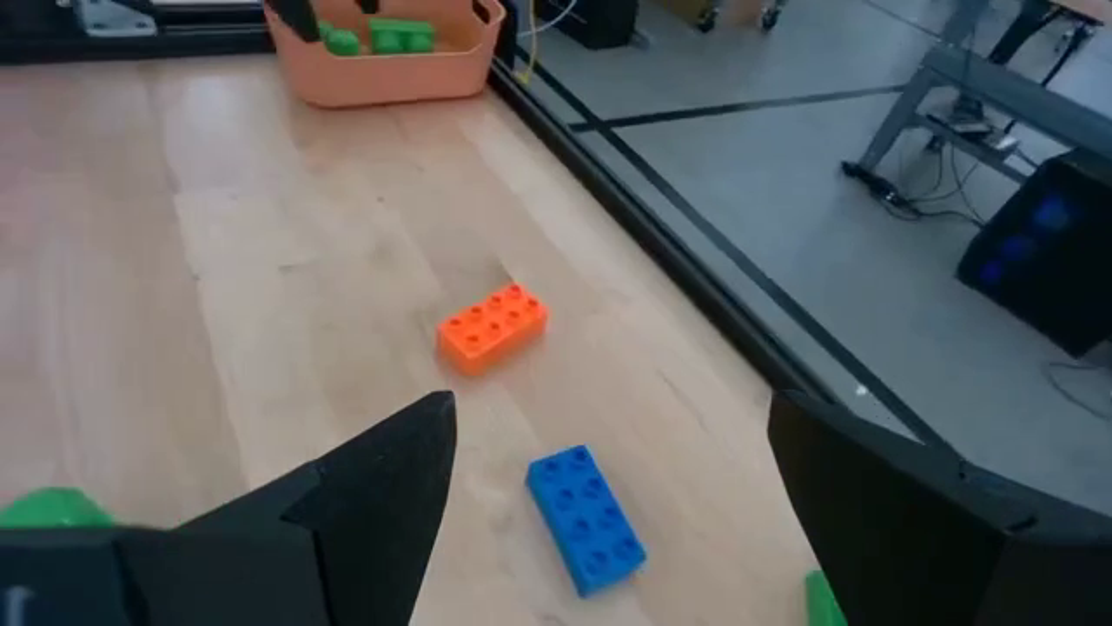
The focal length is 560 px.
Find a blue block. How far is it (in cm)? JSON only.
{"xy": [588, 524], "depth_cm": 25.7}
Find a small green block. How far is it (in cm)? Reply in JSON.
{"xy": [341, 35], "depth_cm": 50.8}
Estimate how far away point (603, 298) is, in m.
0.392
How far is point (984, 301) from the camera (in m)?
1.935
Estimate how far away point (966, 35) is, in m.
2.004
